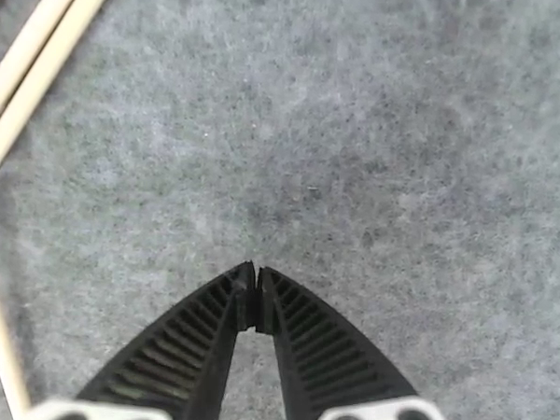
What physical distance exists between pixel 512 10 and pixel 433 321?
0.343 ft

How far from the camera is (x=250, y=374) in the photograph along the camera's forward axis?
0.144 metres

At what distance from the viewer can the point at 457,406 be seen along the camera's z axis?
0.502ft

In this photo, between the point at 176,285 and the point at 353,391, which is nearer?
the point at 353,391

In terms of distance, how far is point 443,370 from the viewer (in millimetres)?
150

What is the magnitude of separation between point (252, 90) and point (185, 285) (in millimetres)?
66

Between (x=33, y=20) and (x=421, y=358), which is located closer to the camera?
(x=33, y=20)

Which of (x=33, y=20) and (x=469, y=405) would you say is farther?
(x=469, y=405)

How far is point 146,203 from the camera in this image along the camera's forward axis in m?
0.133

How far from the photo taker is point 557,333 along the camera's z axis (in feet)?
0.494

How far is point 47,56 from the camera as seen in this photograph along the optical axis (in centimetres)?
12.1

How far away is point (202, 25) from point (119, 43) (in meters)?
0.025

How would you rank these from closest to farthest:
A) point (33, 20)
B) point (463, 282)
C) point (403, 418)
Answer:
point (403, 418) → point (33, 20) → point (463, 282)

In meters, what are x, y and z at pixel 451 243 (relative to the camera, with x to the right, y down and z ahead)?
(0.058, 0.011, 0.142)

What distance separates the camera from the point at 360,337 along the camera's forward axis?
0.316 ft

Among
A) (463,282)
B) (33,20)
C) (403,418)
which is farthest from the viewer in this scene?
(463,282)

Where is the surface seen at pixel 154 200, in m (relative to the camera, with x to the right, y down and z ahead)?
(-0.040, -0.003, 0.133)

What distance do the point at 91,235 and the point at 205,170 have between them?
1.63 inches

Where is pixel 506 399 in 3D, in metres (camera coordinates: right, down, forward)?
(0.083, 0.070, 0.154)

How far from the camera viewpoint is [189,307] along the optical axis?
10.7cm

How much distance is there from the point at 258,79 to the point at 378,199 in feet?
0.178

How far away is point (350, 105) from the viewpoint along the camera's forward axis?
5.21 inches

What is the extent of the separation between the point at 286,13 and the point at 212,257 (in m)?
0.079
